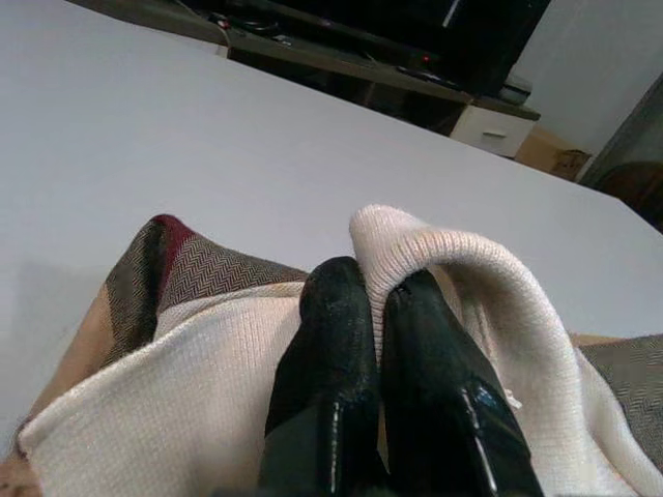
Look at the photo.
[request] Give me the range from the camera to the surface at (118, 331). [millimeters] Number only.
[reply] 117
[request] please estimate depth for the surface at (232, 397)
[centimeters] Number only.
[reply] 9.3
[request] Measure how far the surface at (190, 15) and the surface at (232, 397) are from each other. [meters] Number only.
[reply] 1.310
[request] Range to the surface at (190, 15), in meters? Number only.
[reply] 1.144
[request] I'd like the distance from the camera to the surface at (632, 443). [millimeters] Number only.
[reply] 109
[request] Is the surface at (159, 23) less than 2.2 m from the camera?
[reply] Yes.
